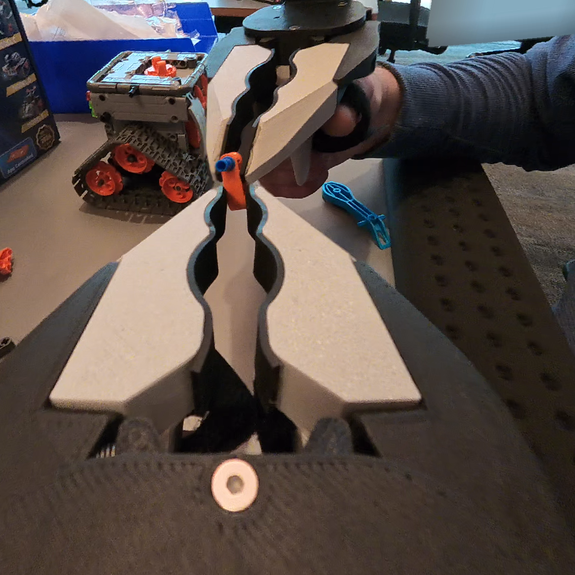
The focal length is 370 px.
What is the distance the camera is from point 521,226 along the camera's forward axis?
1575 mm

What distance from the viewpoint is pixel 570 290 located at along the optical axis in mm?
305

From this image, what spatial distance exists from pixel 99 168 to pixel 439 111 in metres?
0.31

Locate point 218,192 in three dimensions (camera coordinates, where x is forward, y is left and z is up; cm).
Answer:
(11.8, 2.4, 3.3)

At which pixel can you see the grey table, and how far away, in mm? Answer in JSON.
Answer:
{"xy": [45, 246], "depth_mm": 309}

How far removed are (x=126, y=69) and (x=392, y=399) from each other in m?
0.36

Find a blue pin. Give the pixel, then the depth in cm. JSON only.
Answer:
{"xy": [225, 164], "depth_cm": 13.2}

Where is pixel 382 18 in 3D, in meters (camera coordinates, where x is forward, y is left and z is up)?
(1.823, -0.498, 1.427)

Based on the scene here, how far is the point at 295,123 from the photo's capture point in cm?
15.0

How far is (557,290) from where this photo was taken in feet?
4.49

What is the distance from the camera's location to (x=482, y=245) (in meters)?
0.32

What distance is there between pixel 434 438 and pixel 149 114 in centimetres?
32.4

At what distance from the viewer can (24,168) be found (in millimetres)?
379

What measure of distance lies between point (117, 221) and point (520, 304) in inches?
13.18

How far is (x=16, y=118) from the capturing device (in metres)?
0.34

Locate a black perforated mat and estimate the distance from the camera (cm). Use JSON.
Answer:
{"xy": [465, 265], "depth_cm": 30.2}

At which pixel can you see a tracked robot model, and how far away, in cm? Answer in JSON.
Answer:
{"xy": [145, 131], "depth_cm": 30.6}

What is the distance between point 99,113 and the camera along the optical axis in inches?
11.60
